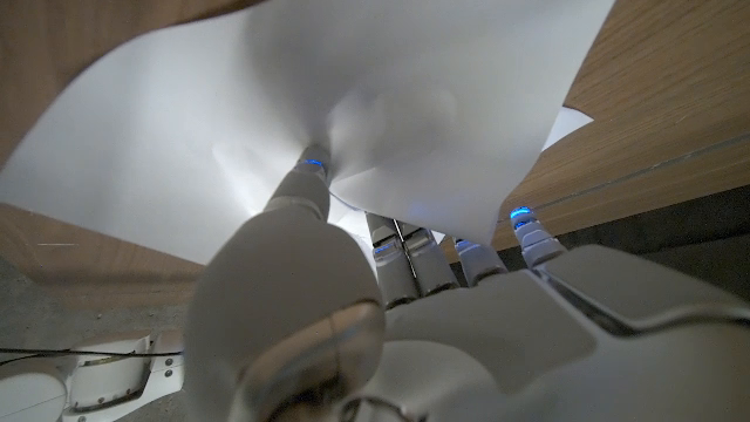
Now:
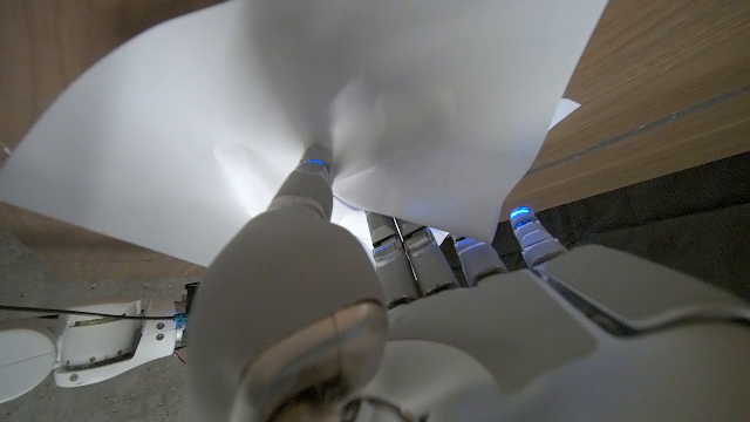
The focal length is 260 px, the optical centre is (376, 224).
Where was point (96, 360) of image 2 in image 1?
[105, 401]
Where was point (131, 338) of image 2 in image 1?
[140, 376]
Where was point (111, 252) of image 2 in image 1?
[120, 286]
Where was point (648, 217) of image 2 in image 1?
[661, 244]
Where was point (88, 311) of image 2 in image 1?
[98, 350]
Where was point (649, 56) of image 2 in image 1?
[667, 109]
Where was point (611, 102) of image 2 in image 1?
[626, 146]
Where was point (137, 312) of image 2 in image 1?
[146, 348]
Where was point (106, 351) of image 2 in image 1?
[114, 390]
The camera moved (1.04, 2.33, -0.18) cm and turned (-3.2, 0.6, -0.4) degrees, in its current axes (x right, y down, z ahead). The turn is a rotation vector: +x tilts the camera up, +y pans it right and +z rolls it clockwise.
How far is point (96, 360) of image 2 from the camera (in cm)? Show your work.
In image 1: (105, 401)
Lens distortion: small, but non-square pixels can throw off triangulation
Depth ≈ 31.1 cm
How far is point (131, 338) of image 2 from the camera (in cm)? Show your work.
In image 1: (140, 376)
Lens distortion: small, but non-square pixels can throw off triangulation
Depth ≈ 32.8 cm
